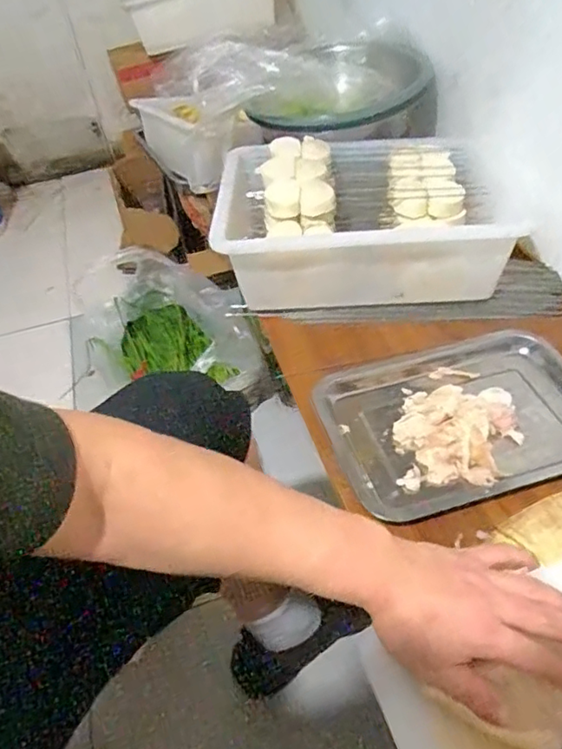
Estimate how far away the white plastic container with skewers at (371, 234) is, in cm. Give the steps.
Endpoints: (209, 240), (527, 226)
True size ≈ 46.8 cm
Size in the image = √((527 − 209)² + (240 − 226)²) = 318 px
Focal length ≈ 570 px
Depth = focal length × true size ÷ size in the image = 570 × 46.8 ÷ 318 = 83.9 cm
